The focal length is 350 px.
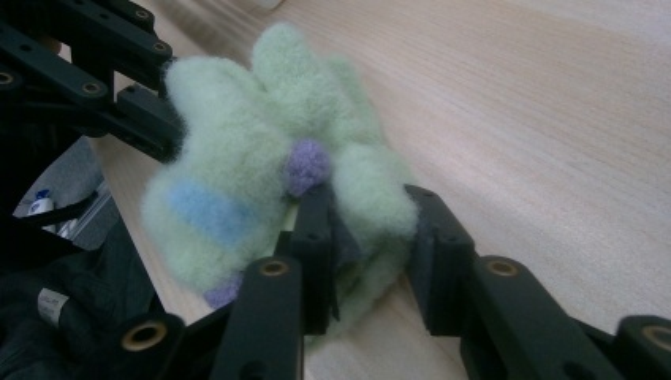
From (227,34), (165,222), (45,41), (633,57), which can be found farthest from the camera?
(227,34)

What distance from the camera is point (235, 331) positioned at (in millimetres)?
52

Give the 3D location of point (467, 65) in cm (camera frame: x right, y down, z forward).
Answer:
(5.2, -4.8, 13.4)

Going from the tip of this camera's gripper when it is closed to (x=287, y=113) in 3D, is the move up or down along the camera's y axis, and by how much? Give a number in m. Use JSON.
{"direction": "up", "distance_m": 0.028}

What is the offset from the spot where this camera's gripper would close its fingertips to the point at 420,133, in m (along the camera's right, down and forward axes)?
(0.024, -0.028, 0.018)

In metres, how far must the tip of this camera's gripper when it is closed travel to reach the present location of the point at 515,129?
0.059

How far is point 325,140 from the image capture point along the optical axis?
0.103m

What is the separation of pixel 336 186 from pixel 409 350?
0.056 meters

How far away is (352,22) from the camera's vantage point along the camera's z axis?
17.0 cm

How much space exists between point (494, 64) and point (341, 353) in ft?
0.386

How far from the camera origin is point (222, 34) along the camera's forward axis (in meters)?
0.215

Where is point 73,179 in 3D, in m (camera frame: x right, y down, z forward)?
(-1.078, -0.042, 1.408)

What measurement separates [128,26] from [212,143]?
0.096 m

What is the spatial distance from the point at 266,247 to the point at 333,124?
0.136 feet

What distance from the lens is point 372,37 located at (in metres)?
0.161

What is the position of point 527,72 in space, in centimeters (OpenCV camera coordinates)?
(6.9, -4.2, 12.2)

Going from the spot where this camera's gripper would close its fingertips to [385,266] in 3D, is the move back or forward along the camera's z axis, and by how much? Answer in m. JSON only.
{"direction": "back", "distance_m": 0.025}

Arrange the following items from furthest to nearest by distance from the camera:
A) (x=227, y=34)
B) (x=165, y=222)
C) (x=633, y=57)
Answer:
(x=227, y=34), (x=633, y=57), (x=165, y=222)

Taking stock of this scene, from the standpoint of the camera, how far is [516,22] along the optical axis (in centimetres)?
13.2

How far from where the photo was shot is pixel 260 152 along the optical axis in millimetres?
102

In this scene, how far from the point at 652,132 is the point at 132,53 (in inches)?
7.53

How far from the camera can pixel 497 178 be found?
11.3 centimetres

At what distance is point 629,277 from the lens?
8.9 centimetres

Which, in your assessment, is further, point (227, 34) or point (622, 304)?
point (227, 34)

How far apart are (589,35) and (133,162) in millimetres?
225

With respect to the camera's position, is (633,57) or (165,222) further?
(633,57)

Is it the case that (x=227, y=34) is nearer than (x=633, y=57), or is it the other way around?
(x=633, y=57)
